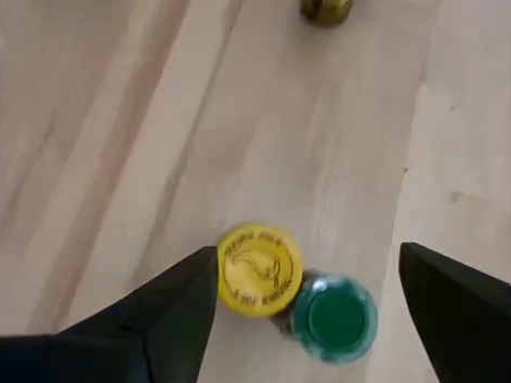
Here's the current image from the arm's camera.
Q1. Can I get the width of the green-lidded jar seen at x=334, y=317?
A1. 45 millimeters

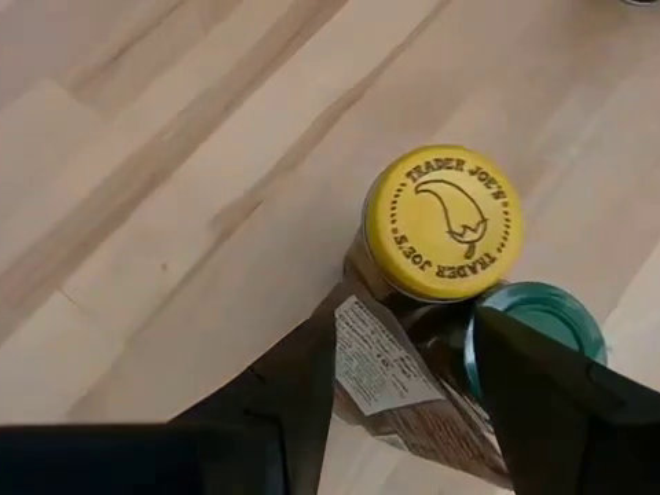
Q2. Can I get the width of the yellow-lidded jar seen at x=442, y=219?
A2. 50 millimeters

